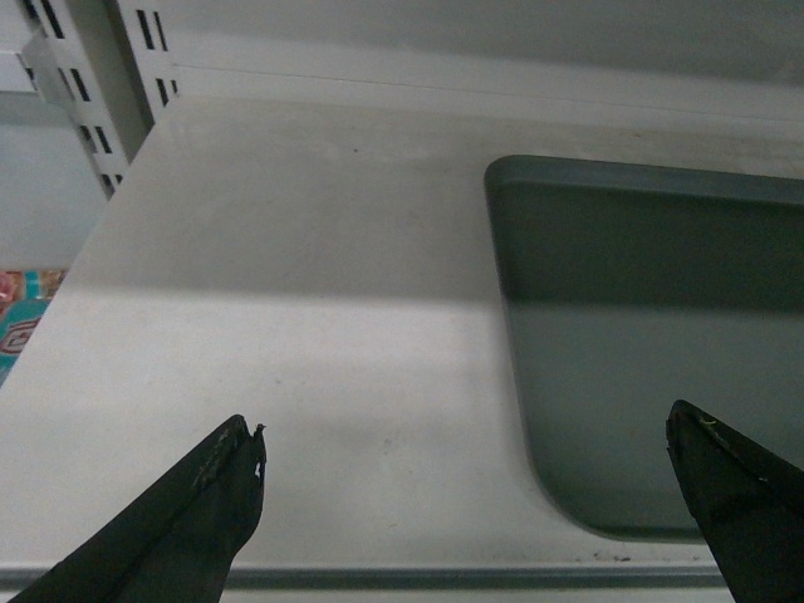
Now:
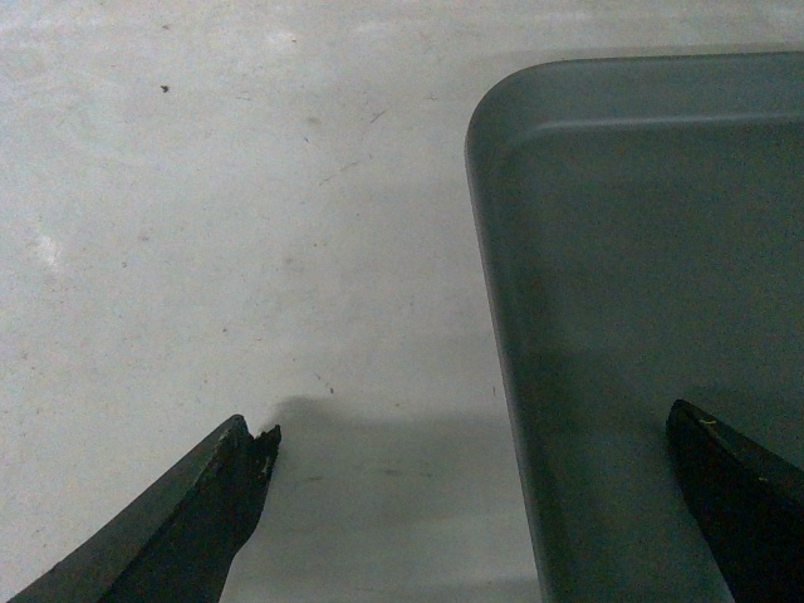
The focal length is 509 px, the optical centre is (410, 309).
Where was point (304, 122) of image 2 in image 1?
[415, 169]
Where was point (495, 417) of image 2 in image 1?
[486, 261]
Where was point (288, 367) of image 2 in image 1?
[412, 242]
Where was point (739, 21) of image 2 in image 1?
[610, 155]
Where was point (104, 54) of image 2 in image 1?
[327, 135]
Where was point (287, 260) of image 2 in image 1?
[410, 212]
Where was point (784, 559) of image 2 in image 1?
on the gripper
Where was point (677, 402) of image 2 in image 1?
on the gripper
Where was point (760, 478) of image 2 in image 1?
on the gripper
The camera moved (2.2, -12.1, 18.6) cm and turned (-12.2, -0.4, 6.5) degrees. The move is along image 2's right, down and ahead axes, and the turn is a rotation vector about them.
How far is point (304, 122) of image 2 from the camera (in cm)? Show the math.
Match in image 1: (415, 169)
Lens distortion: small
With the camera's turn undone = (415, 169) rotated by (12.2, 0.4, -6.5) degrees = (395, 44)
Disparity in x = 395 - 304 = 91 px
Pixels from centre = 395 - 410 = -15 px
Depth = (focal length · move right - pixels from centre · move ahead) / disparity = (509 · 2.2 - (-15) · 18.6) / 91 = (1119.8 - (-279)) / 91 = 1398.8 / 91 = 15.4 cm
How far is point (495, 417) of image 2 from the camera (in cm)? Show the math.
Match in image 1: (486, 261)
Lens distortion: small
With the camera's turn undone = (486, 261) rotated by (12.2, 0.4, -6.5) degrees = (481, 139)
Disparity in y = 139 - 417 = -278 px
Pixels from centre = 139 - 309 = -170 px
Depth = (focal length · move down - pixels from centre · move ahead) / disparity = (509 · (-12.1) - (-170) · 18.6) / (-278) = (-6158.9 - (-3162)) / (-278) = -2996.9 / (-278) = 10.8 cm
